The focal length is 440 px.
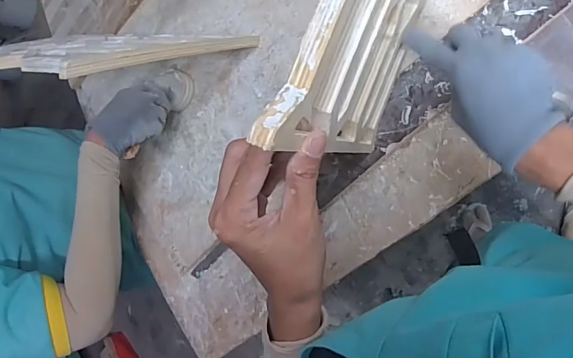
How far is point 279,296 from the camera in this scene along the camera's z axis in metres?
0.305

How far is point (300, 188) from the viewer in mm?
284

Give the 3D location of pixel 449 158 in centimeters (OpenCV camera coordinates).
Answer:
(19.2, -2.6, 50.1)

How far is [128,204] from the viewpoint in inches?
29.91

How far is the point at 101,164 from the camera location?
551 millimetres

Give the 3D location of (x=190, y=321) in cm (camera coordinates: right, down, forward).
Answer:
(-16.5, 23.1, 69.5)

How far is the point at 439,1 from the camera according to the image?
50.8 cm

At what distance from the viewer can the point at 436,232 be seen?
1.318 metres

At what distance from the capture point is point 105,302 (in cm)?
54.4

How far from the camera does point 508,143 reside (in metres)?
0.296

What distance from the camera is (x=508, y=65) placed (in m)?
0.285
